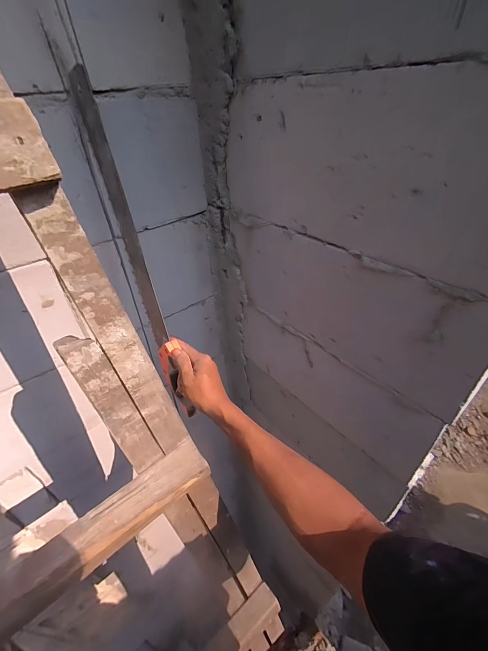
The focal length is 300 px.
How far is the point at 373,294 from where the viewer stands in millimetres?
419

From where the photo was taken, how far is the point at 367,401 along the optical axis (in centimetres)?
52.5

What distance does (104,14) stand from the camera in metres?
0.387

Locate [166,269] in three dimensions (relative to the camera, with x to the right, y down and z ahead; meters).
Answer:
(-0.163, -0.119, 0.625)

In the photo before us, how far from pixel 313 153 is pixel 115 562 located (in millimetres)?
1625

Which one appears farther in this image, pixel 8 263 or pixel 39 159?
pixel 8 263

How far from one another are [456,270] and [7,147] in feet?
1.419

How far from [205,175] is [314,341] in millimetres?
383

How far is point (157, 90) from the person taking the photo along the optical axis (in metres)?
0.465

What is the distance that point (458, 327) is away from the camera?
0.343 metres

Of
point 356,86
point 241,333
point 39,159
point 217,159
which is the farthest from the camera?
point 241,333

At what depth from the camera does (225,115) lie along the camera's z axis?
488mm

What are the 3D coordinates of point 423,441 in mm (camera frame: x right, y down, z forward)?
(282, 183, 465)

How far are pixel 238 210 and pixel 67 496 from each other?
772mm

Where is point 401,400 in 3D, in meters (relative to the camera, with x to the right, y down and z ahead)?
(0.244, 0.116, 0.458)

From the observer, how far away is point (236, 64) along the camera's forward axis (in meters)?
0.431

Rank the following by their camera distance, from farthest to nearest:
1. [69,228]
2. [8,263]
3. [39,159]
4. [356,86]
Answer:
[8,263] → [356,86] → [69,228] → [39,159]

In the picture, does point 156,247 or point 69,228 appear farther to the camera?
point 156,247

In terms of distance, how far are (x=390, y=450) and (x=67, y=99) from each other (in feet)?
2.431

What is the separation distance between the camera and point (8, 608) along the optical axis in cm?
28.5

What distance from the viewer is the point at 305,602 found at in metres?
0.880

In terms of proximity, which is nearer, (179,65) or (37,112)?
(37,112)

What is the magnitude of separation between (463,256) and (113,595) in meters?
1.465
